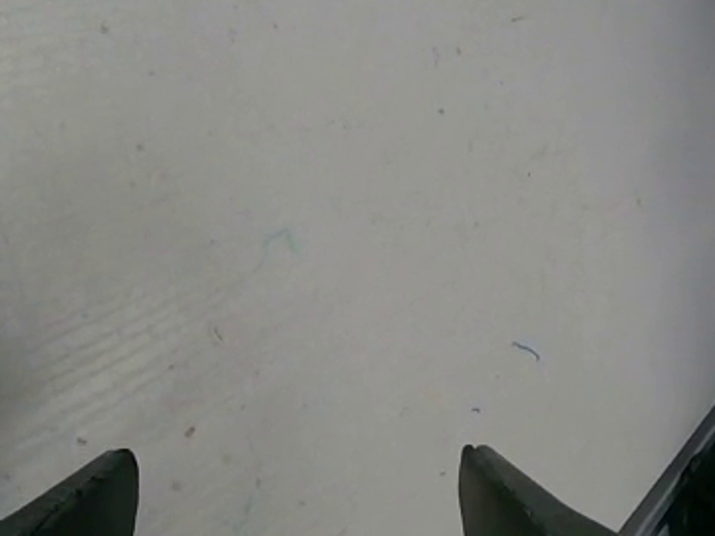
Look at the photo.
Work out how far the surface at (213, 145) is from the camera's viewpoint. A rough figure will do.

About 23 cm.

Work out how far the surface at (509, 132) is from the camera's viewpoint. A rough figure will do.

About 34 cm.

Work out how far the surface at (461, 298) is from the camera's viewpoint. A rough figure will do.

About 31 cm.

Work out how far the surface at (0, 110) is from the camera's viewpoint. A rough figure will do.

About 18 cm.

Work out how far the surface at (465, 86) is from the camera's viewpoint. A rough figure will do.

About 31 cm.

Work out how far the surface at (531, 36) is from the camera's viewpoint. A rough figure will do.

About 35 cm.

